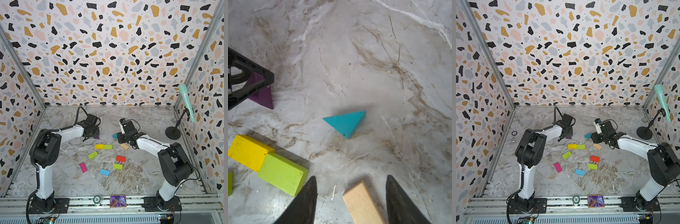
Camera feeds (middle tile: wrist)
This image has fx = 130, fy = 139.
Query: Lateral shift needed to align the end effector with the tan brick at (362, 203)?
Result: right by 1.1 centimeters
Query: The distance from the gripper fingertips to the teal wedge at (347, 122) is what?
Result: 7.2 centimeters
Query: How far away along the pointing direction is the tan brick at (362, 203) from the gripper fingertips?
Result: 2.4 centimeters
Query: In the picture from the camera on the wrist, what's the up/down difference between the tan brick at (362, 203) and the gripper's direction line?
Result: down by 6.8 centimeters
